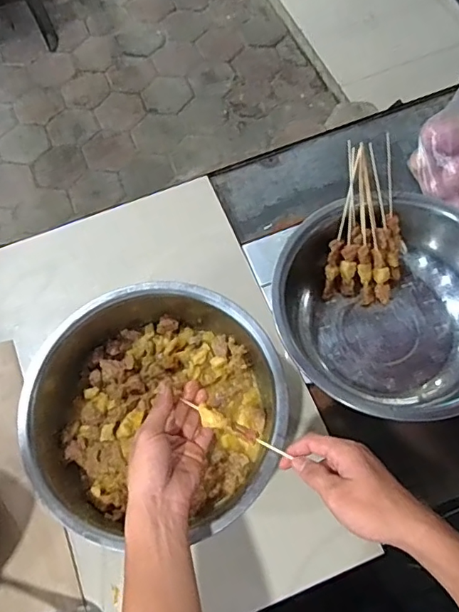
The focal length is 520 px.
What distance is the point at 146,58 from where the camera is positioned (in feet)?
7.283

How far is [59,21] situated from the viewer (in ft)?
7.739

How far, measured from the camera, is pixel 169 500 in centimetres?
47.6

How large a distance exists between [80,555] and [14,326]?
0.327 metres

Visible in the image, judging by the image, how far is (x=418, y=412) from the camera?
22.35 inches

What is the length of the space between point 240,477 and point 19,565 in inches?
11.04

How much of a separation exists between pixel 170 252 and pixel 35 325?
0.229 meters

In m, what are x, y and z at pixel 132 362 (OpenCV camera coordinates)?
(-0.127, 0.074, 0.679)

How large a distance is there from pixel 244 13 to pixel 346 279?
6.470 ft

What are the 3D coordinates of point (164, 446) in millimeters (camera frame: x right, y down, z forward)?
(-63, 134, 496)

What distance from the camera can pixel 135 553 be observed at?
0.450 m

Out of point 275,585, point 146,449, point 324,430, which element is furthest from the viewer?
point 324,430

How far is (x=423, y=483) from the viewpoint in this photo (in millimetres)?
652

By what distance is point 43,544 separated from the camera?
24.79 inches

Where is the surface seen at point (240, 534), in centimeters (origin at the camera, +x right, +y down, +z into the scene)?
(1.3, 27.6, 62.8)

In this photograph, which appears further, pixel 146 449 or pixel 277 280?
pixel 277 280

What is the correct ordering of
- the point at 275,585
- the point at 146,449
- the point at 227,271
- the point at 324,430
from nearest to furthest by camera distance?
the point at 146,449 < the point at 275,585 < the point at 324,430 < the point at 227,271

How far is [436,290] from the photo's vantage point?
727mm

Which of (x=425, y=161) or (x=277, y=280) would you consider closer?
(x=277, y=280)

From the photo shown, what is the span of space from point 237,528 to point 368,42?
2026 millimetres

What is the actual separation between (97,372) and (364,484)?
0.370 meters

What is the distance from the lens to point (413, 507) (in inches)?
17.17

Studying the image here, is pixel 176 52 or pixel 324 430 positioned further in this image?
pixel 176 52
